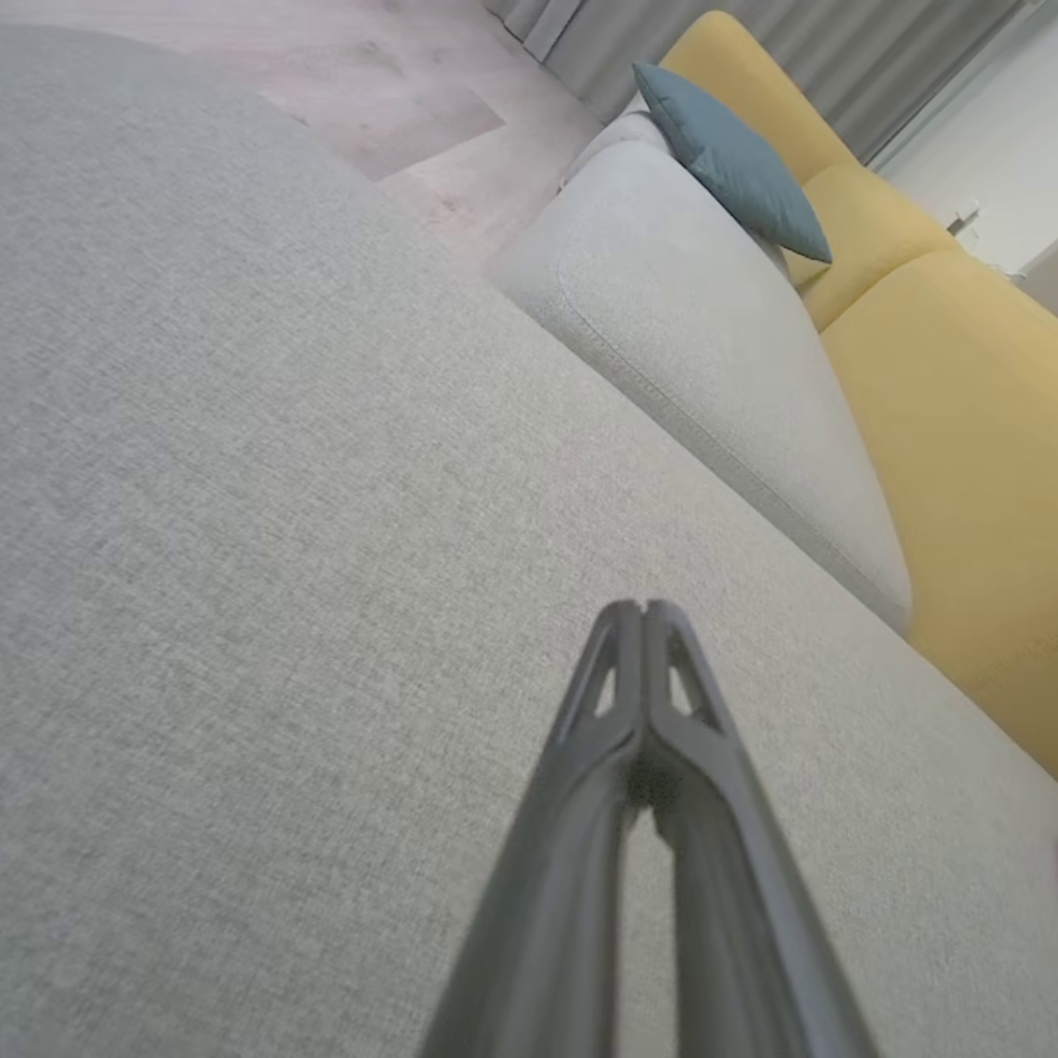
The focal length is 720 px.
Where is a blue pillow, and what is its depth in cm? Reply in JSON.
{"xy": [733, 162], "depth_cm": 155.1}
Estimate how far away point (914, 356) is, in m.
1.249
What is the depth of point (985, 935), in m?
0.335
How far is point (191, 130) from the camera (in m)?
0.303
